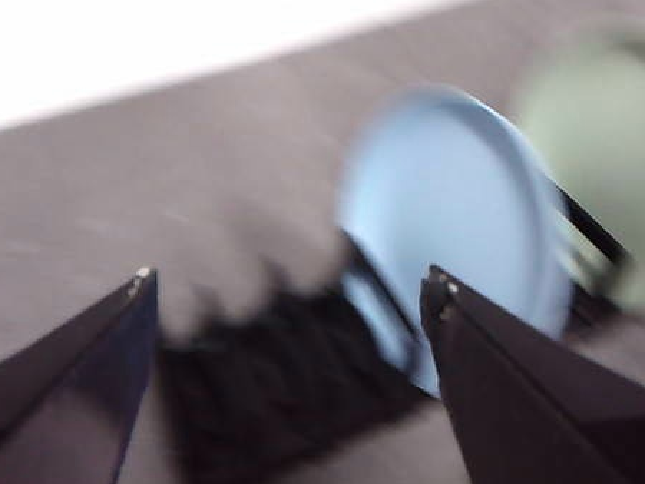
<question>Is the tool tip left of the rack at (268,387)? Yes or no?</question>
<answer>No.</answer>
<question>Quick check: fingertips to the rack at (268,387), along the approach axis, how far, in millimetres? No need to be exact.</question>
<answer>The rack at (268,387): 271 mm.</answer>
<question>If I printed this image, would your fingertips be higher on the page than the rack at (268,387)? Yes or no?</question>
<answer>Yes.</answer>
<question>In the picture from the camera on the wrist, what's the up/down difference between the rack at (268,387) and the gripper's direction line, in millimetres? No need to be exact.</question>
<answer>That's 250 mm down, gripper frame.</answer>
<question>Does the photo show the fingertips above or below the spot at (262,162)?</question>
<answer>The fingertips appear below the spot at (262,162) in the photo.</answer>
